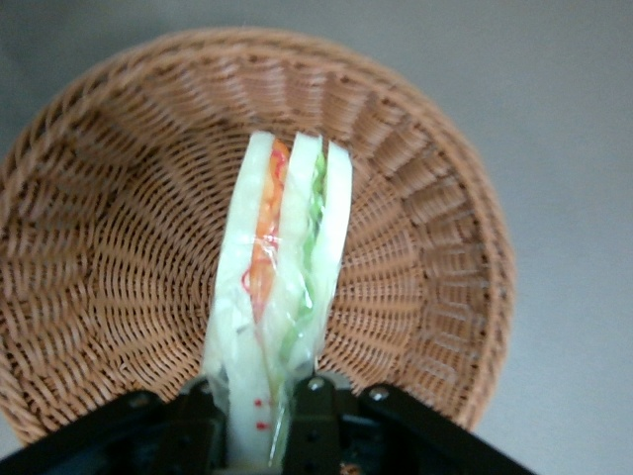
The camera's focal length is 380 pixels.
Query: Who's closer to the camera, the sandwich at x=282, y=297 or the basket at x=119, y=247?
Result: the sandwich
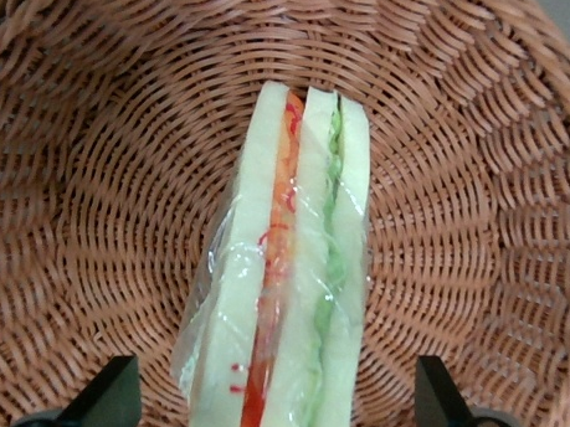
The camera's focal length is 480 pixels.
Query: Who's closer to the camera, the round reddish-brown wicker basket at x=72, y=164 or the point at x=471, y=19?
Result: the point at x=471, y=19
